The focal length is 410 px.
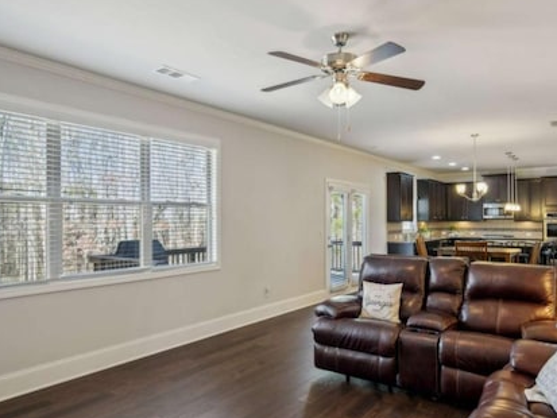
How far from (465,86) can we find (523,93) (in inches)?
29.6

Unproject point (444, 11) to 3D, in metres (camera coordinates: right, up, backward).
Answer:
(1.09, 1.28, -2.63)

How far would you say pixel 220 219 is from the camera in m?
5.12

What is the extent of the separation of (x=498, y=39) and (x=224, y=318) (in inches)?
162

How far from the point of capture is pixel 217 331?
16.4 ft

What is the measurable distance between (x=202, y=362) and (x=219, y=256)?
1.41 metres

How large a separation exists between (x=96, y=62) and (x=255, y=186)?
2487 millimetres

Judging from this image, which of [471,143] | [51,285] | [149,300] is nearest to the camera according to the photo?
[51,285]

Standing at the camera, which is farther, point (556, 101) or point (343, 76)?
point (556, 101)

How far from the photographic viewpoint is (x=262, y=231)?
571cm

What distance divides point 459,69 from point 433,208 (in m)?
7.27

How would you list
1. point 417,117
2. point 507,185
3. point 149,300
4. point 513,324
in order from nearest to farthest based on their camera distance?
1. point 513,324
2. point 149,300
3. point 417,117
4. point 507,185

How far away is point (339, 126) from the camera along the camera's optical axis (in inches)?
229

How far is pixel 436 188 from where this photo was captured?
1051 centimetres

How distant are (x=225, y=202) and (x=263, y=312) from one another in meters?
1.65

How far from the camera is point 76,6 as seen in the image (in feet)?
9.01

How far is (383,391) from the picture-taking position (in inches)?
127

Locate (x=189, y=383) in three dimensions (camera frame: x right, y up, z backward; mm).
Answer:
(-758, -1507, -3499)

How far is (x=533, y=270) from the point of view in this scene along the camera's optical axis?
3053 millimetres

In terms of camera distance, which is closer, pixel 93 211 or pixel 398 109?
pixel 93 211

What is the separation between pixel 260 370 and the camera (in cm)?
376

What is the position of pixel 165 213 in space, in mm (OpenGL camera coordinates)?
(-1238, -60, -4603)

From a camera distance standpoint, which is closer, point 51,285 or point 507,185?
point 51,285
